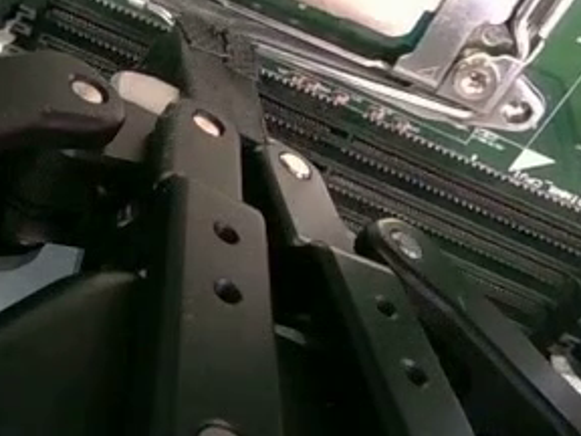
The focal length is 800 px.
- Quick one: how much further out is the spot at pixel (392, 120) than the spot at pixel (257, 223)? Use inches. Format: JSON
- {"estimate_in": 3.0}
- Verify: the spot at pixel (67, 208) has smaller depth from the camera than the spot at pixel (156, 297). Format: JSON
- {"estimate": false}
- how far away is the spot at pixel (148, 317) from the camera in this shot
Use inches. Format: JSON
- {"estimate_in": 3.1}
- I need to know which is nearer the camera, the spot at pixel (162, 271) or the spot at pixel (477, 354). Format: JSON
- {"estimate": "spot at pixel (162, 271)"}
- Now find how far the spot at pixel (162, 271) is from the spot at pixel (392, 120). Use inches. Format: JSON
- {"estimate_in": 4.0}
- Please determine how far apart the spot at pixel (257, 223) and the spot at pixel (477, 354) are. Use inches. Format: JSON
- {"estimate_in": 1.3}
